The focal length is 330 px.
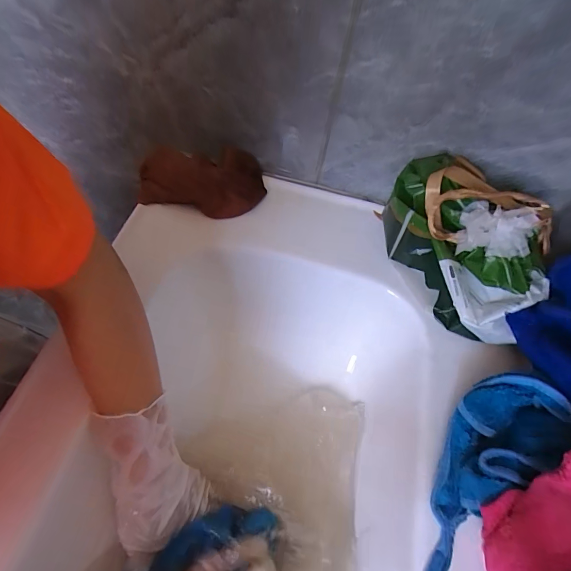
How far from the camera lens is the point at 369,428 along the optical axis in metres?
0.409

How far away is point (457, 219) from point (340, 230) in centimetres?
14.7

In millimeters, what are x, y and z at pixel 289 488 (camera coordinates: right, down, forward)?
(4, 243, 397)

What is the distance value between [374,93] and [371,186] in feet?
0.373

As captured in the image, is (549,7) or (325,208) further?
(325,208)

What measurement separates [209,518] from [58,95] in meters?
0.541

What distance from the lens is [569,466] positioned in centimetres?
21.9

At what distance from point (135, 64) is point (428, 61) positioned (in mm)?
307

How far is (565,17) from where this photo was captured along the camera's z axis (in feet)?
0.848

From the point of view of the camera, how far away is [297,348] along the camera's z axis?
43.8cm

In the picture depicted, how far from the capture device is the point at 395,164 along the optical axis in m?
0.395

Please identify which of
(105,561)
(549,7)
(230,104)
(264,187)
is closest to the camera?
(549,7)

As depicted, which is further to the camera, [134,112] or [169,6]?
[134,112]

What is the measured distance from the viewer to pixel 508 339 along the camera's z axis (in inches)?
13.13

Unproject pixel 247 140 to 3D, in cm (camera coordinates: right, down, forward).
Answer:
(-4.9, -18.3, 42.2)

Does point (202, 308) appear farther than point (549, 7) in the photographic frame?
Yes

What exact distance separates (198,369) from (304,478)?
0.611 feet

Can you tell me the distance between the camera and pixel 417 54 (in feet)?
0.995

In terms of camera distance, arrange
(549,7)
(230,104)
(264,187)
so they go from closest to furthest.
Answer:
(549,7) < (230,104) < (264,187)

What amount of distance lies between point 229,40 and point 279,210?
0.645ft

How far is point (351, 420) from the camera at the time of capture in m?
0.421

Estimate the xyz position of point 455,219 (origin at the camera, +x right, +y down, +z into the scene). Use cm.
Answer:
(16.4, -6.4, 33.0)

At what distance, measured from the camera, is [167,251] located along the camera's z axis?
15.37 inches
